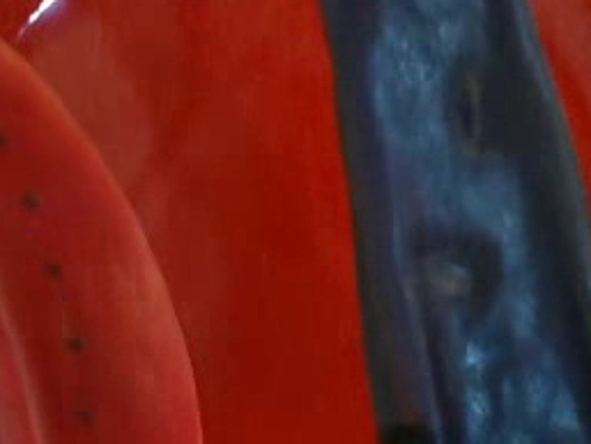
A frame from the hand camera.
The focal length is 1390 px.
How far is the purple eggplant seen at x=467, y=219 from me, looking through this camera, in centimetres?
18
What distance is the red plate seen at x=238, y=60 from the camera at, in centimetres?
39
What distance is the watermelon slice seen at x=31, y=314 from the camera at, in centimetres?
30
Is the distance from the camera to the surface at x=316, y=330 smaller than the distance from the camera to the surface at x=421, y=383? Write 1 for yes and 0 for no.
0
